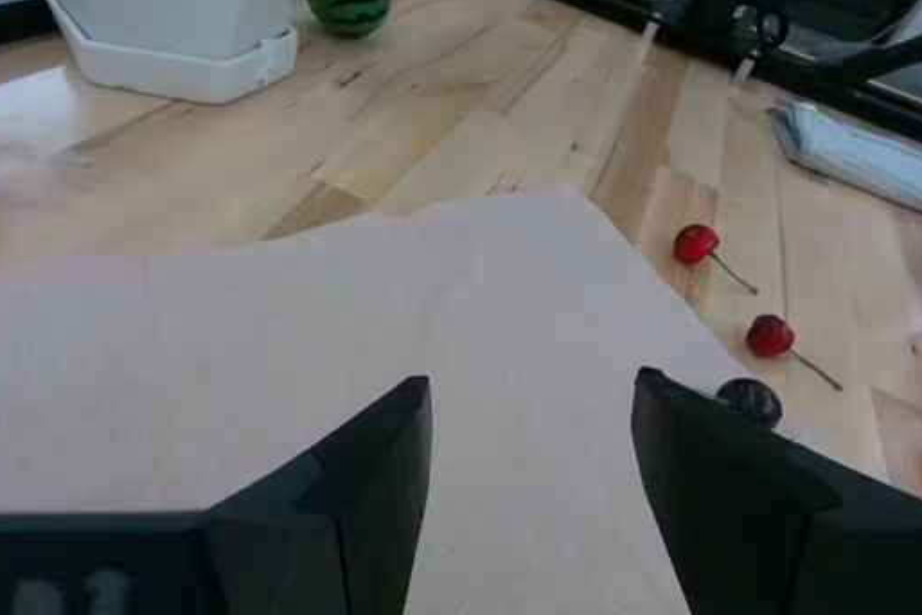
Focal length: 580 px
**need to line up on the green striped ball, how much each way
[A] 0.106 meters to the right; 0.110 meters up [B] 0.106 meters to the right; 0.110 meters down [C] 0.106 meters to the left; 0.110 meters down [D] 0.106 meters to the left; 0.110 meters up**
[D] 0.106 meters to the left; 0.110 meters up

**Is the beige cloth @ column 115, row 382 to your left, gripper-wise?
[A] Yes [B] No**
[A] Yes

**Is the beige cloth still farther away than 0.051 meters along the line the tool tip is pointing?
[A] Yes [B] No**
[A] Yes

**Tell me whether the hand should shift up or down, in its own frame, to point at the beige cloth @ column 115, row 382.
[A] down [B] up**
[A] down

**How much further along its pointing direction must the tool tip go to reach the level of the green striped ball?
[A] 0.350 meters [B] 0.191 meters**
[A] 0.350 meters

